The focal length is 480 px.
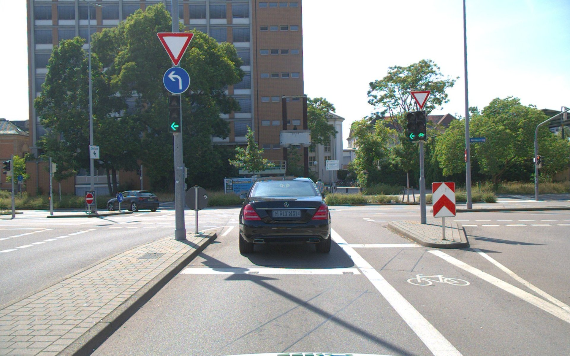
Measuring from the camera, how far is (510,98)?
1740 inches

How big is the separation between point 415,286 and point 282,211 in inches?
111

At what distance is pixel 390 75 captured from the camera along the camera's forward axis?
2502 inches

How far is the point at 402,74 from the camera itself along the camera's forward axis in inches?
2622

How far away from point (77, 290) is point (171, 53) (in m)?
6.41

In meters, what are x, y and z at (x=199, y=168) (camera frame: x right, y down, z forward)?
(-9.45, -0.63, 50.05)

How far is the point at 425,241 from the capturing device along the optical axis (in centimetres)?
1078

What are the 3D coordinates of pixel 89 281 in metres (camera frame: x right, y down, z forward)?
(-2.72, 1.38, 6.50)

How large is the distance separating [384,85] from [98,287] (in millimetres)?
65972

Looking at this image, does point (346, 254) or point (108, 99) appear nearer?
point (346, 254)

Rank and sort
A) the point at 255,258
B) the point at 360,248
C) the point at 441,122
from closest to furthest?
the point at 255,258, the point at 360,248, the point at 441,122

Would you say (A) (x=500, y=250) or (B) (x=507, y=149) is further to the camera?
(B) (x=507, y=149)

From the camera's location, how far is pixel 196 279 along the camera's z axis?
726cm

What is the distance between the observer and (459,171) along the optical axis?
170 feet

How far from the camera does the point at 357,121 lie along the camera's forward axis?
249 ft

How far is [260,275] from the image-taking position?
7.42m

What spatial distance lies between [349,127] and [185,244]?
222 feet

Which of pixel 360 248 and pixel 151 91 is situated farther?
pixel 151 91

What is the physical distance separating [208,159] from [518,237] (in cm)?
4127

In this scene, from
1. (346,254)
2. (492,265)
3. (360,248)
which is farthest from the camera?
(360,248)

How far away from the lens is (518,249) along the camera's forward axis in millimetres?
9963

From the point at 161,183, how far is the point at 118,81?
54.5 ft

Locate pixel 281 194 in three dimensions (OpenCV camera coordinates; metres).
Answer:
(-0.16, 0.35, 9.08)
